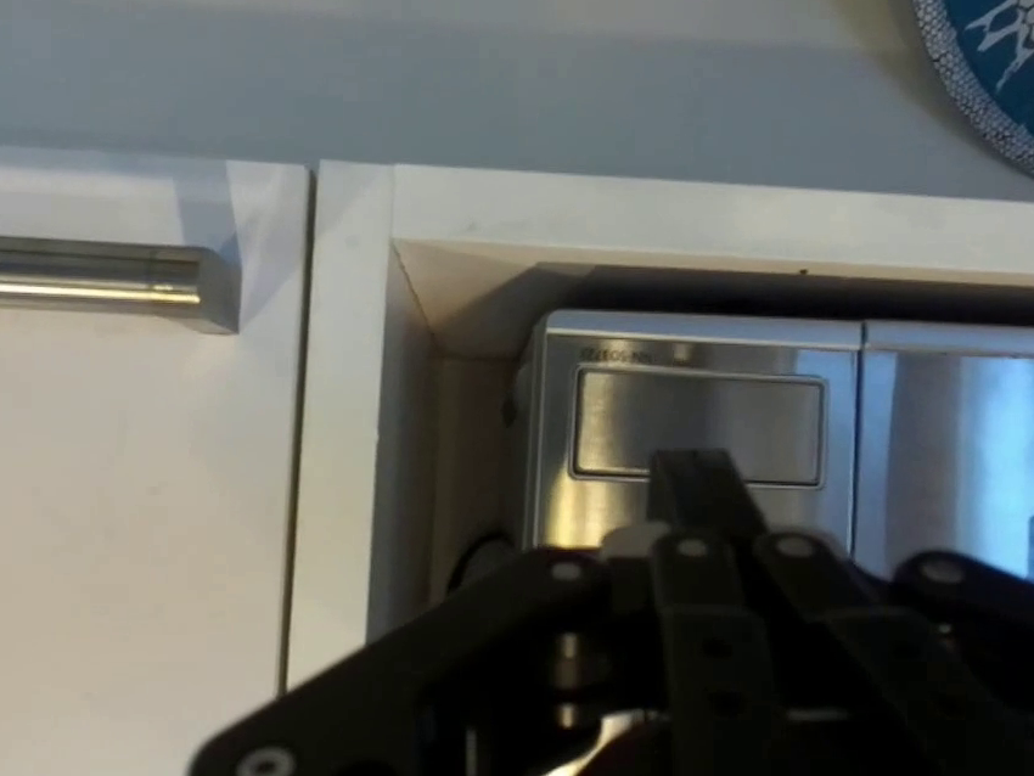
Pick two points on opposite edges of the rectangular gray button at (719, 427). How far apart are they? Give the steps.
Actual size ≈ 6.6 cm
Edge pixels: (574, 420), (822, 433)
Apparent size = √((822 − 574)² + (433 − 420)²) = 248 px
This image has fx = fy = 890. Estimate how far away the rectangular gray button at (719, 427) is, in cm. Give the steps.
Distance = focal length × actual size / apparent size = 890 × 6.6 / 248 = 23.7 cm
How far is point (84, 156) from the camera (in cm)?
23.1
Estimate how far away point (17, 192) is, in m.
0.228
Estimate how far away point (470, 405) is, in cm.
58.9
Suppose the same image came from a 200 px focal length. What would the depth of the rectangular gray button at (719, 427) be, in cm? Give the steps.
Distance = focal length × actual size / apparent size = 200 × 6.6 / 248 = 5.3 cm
